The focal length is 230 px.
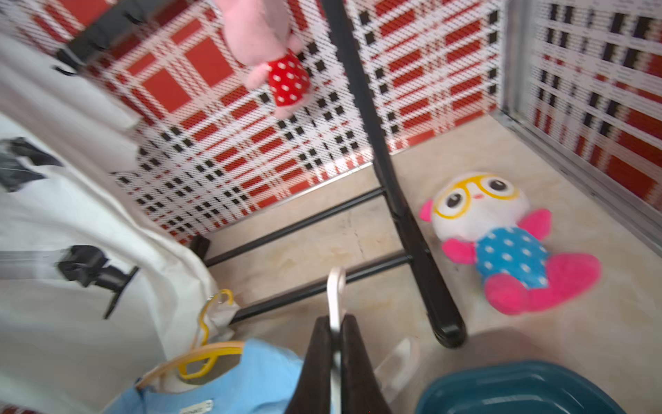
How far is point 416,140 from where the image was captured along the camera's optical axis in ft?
1.99

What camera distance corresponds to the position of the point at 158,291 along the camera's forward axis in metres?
0.44

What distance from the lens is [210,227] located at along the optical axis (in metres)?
0.79

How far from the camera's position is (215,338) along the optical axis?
1.392 ft

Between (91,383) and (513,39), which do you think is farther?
(513,39)

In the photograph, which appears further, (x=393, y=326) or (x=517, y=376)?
(x=393, y=326)

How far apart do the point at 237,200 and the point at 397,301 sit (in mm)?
558

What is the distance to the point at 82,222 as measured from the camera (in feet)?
1.29

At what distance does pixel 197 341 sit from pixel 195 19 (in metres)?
0.53

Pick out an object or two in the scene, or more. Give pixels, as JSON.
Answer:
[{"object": "white clothespin", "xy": [335, 287]}]

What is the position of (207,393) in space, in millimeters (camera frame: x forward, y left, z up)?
(285, 149, -209)

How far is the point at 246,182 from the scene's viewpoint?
0.68 metres

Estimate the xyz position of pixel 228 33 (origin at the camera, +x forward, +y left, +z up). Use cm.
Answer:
(35.5, 15.7, 24.9)

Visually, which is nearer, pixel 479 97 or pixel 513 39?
pixel 513 39

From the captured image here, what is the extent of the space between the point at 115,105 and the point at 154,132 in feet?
0.33

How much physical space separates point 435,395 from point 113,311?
0.51 meters

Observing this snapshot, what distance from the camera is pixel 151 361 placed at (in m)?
0.43

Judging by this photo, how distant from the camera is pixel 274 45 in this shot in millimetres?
369
